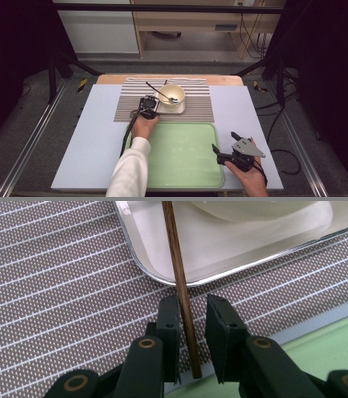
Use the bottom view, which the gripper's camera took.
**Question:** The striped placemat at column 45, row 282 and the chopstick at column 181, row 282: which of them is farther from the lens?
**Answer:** the striped placemat

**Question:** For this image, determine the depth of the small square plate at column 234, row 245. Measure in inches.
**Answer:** 5.2 inches

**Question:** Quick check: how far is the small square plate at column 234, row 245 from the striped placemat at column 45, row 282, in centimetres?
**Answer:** 12.3 centimetres

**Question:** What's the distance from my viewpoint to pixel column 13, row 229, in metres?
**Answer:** 0.133 metres

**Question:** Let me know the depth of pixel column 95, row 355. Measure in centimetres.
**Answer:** 11.4 centimetres

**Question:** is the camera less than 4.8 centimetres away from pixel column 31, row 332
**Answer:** no

